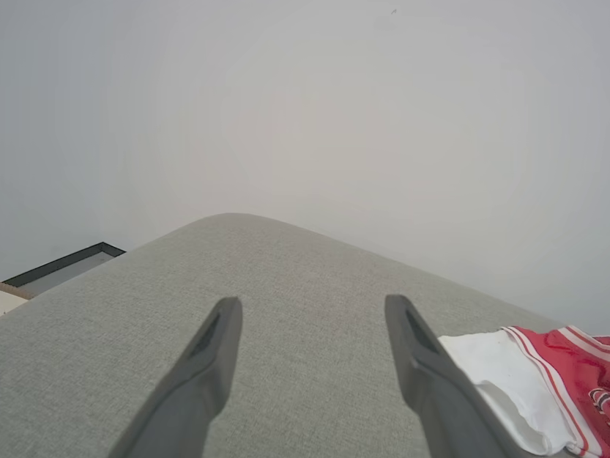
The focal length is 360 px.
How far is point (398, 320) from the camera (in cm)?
8.9
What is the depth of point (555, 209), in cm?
59.4
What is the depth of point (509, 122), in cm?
55.9
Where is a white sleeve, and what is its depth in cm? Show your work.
Position in the image: (503, 372)
Edges: (472, 334), (560, 450)
Span in the image = √((560 − 472)² + (450 − 334)²) = 146 px
Real span ≈ 11.9 cm
Distance from the camera = focal length × real span ÷ span in the image = 360 × 11.9 ÷ 146 = 29.3 cm
